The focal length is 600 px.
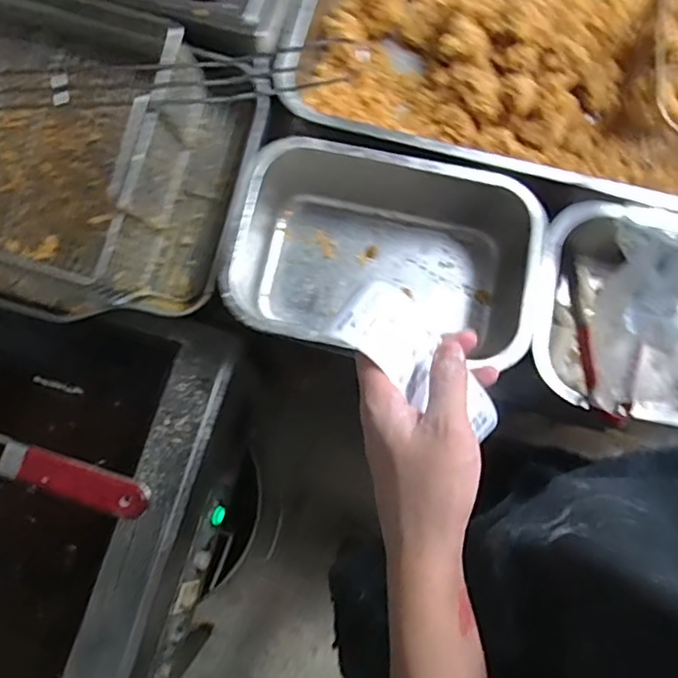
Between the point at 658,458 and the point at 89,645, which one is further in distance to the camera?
the point at 89,645

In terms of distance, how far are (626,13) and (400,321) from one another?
26.01 inches

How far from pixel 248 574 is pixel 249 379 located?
61.1cm

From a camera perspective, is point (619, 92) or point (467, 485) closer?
point (467, 485)

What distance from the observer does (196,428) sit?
0.65m

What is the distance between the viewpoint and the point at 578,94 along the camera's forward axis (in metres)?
0.73

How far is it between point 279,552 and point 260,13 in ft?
3.92

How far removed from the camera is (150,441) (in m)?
0.65

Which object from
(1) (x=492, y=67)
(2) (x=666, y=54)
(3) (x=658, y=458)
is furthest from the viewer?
(1) (x=492, y=67)

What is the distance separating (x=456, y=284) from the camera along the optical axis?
2.312 ft

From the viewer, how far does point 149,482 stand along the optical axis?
63.2 centimetres

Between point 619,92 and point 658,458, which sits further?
point 619,92

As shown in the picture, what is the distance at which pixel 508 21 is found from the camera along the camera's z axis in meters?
0.71

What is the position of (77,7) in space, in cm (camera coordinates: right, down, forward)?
(-27.0, -34.2, 61.9)

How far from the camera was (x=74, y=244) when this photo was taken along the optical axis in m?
0.66

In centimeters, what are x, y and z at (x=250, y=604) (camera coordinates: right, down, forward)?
(-20.5, 61.4, 138.4)

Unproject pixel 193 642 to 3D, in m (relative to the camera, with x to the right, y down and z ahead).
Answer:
(-0.313, 0.654, 1.293)

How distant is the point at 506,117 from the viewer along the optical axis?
715mm

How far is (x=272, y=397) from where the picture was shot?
3.549 ft

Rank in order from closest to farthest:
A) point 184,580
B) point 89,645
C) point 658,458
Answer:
point 658,458 < point 89,645 < point 184,580

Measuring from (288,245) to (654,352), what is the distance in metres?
0.41

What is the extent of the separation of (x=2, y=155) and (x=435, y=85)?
0.51 m

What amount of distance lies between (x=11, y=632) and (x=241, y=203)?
605mm
